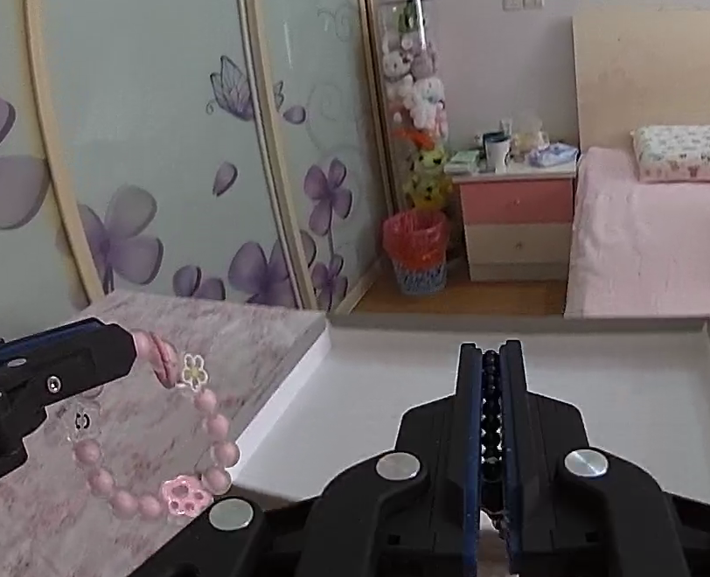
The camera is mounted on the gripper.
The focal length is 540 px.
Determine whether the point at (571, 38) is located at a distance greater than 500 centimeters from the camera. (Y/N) N
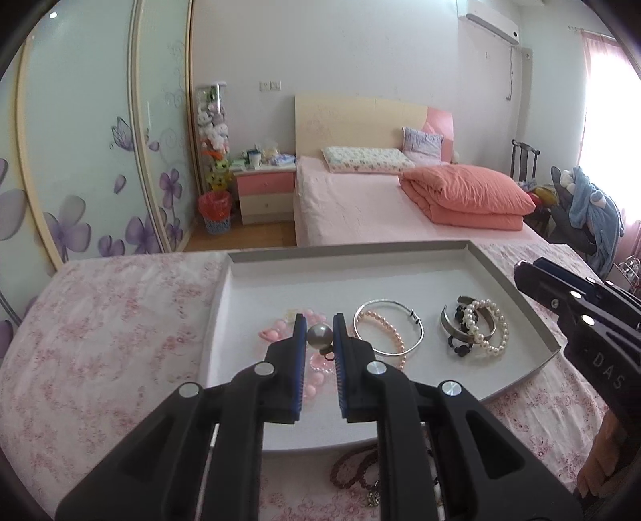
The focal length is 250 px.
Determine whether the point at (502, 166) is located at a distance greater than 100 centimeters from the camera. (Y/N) Y
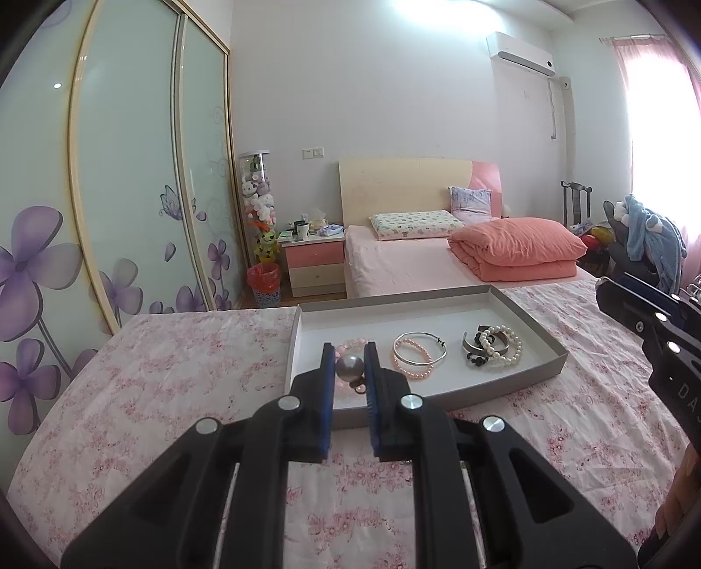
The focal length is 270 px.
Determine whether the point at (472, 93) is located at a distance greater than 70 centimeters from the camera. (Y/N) Y
